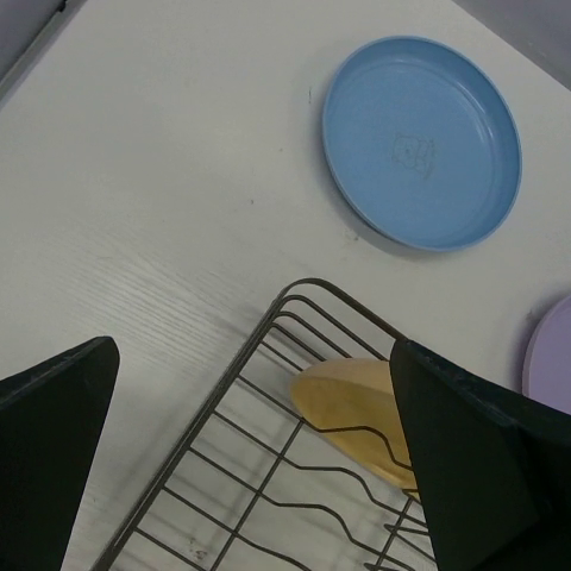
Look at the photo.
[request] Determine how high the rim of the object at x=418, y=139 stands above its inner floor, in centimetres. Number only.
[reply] 2
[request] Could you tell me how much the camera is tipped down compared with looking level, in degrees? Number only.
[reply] 70
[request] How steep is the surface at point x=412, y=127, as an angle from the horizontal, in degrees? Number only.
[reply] 2
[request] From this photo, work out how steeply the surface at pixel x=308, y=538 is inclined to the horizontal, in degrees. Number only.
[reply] 1
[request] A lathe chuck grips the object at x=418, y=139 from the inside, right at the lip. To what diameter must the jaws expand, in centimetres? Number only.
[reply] 18
